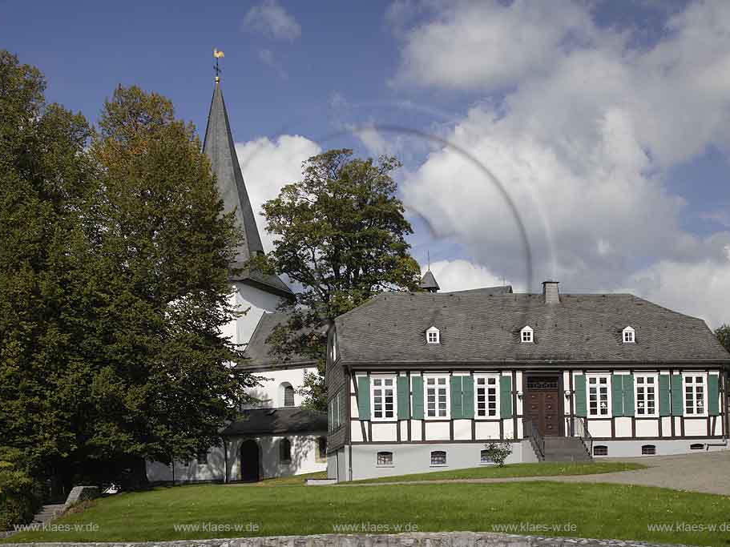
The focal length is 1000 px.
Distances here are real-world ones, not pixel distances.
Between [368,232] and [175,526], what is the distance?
87.9ft

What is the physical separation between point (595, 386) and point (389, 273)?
12.3 meters

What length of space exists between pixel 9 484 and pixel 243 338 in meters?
40.3

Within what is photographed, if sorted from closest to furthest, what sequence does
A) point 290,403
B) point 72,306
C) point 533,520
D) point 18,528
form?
1. point 533,520
2. point 18,528
3. point 72,306
4. point 290,403

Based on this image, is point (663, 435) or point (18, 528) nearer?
point (18, 528)

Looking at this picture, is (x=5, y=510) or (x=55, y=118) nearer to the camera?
(x=5, y=510)

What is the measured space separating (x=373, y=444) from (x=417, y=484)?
1065 centimetres

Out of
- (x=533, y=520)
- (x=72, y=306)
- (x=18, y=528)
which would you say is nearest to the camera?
(x=533, y=520)

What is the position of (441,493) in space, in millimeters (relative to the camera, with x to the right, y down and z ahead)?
(2087, 5978, 27209)

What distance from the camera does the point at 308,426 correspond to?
59455 millimetres

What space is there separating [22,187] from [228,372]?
11769mm

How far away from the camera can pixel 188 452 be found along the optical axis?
41976 mm

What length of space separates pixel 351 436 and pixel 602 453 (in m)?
10.7

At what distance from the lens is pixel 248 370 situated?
46826 mm

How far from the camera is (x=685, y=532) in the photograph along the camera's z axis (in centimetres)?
1978

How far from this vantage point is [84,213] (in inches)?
1614

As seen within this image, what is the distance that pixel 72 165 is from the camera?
40.8 metres

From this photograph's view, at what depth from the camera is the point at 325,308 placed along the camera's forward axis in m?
50.4

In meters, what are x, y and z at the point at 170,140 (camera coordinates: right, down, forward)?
(-8.99, -6.14, 46.47)

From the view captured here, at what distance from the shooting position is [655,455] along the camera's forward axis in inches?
1665

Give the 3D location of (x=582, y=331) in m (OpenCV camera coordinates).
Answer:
(9.52, 2.53, 43.88)

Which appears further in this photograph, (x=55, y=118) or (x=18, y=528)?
(x=55, y=118)

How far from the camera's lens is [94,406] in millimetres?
37574
